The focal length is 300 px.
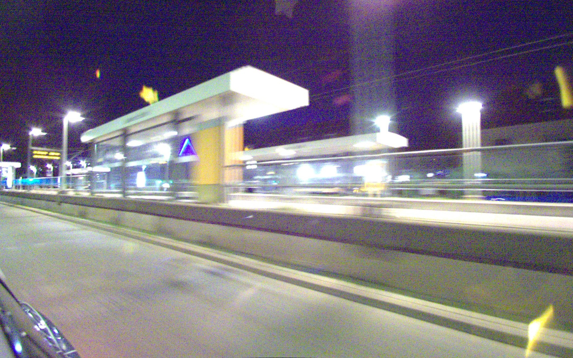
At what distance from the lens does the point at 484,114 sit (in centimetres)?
2503

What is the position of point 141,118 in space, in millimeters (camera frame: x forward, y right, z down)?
(9586, -4524, -1850)

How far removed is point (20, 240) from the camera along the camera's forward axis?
308 inches

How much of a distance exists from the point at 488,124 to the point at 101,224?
88.0ft

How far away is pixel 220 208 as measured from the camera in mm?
6397

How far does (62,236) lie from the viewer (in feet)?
27.1

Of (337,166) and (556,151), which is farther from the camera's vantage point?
(337,166)

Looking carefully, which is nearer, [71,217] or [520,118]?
[71,217]

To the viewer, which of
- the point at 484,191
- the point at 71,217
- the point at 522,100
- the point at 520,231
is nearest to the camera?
the point at 520,231

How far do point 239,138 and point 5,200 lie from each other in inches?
1476

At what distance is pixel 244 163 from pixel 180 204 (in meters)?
2.29

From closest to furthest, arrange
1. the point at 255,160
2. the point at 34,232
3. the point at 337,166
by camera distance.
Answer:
the point at 255,160 < the point at 34,232 < the point at 337,166

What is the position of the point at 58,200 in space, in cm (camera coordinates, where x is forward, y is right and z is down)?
(1511, -1137, 114)

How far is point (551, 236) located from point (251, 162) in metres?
4.65

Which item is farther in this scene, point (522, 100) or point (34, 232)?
point (522, 100)

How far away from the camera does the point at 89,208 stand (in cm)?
1222

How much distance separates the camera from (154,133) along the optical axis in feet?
38.9

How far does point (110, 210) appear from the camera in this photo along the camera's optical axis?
10819 mm

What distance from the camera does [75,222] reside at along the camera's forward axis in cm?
1152

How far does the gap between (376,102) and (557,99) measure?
2588 centimetres

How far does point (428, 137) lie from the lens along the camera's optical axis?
47.8 meters

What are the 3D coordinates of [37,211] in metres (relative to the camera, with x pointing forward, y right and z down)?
(16.09, -13.24, 1.75)

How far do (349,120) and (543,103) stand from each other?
23.9m
